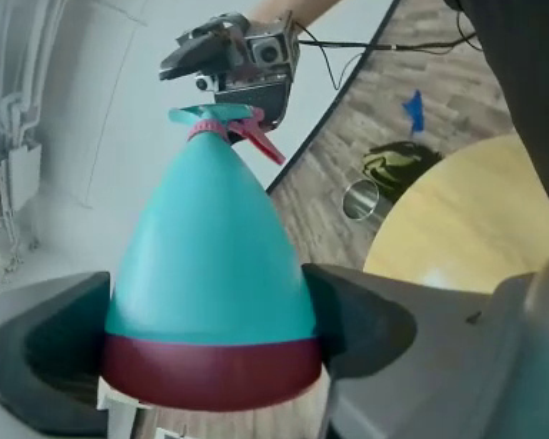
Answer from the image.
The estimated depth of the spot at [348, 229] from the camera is 1.7 m.
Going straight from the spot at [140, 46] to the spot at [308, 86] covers 1.8 m.
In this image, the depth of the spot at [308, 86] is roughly 2.1 m.
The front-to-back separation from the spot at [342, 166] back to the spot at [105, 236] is 1.0 m.
